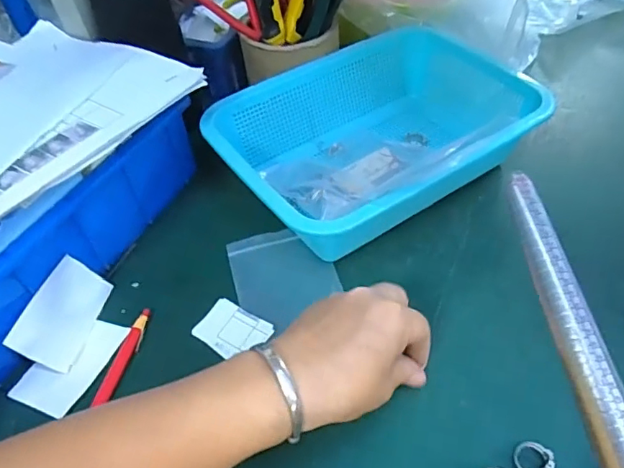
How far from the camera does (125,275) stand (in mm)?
429

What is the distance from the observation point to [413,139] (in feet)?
1.653

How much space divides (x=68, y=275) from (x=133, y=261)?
0.058m

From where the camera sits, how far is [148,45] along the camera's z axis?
0.511 m

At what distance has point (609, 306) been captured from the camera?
1.249ft

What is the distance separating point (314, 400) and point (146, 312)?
0.183 m

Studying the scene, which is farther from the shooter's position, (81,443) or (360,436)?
(360,436)

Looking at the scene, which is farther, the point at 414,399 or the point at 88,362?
the point at 88,362

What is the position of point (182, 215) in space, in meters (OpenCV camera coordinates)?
(-0.115, -0.016, 0.468)

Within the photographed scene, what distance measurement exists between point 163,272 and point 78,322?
0.072 meters

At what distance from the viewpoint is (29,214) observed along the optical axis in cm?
35.5

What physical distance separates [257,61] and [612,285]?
0.381m

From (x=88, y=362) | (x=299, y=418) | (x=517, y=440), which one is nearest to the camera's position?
(x=299, y=418)

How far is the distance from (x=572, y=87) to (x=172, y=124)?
1.435ft

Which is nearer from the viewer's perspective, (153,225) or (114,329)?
(114,329)

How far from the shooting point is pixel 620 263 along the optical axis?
402 millimetres

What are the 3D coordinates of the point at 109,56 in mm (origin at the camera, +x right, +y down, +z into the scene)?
(-168, -148, 441)

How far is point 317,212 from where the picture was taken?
1.347ft

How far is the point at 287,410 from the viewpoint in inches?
10.31

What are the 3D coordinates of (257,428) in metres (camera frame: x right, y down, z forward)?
(-0.027, 0.096, 0.256)

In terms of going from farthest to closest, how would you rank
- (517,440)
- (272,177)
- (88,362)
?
1. (272,177)
2. (88,362)
3. (517,440)

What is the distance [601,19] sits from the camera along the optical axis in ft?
2.090

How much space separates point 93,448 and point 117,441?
0.010 m
